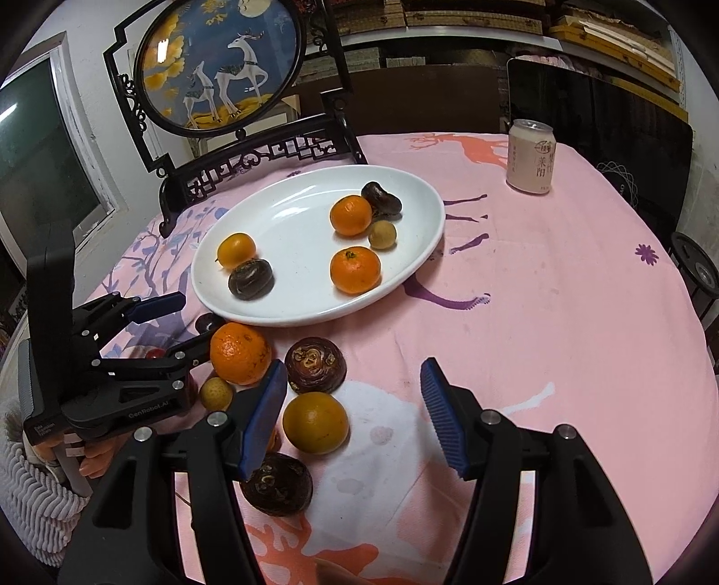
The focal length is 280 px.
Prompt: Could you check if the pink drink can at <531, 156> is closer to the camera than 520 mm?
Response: Yes

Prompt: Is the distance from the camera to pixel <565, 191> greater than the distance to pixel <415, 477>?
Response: Yes

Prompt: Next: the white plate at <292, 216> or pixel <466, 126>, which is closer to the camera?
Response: The white plate at <292, 216>

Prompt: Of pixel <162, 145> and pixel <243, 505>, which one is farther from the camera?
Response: Pixel <162, 145>

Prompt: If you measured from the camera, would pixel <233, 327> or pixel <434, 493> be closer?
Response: Pixel <434, 493>

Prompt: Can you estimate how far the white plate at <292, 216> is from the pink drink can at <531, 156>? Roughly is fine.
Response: 303 mm

